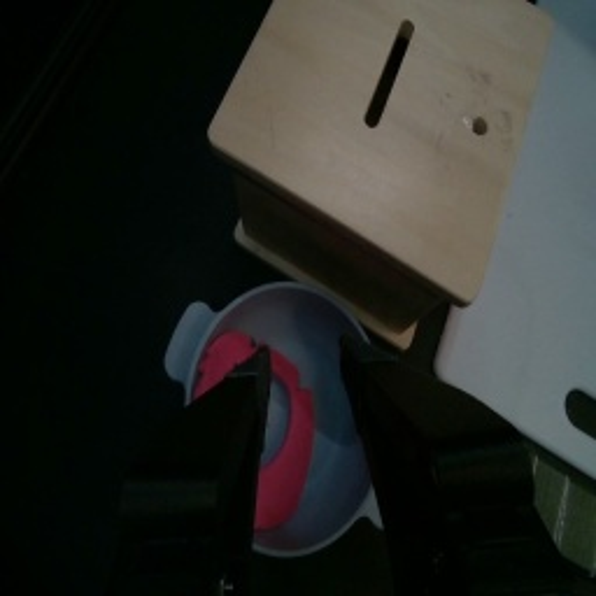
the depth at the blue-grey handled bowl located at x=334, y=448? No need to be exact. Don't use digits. Twenty-seven centimetres
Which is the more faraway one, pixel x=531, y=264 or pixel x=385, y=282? Pixel x=531, y=264
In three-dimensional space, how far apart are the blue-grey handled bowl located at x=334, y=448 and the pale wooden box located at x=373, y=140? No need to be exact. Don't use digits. Sixteen centimetres
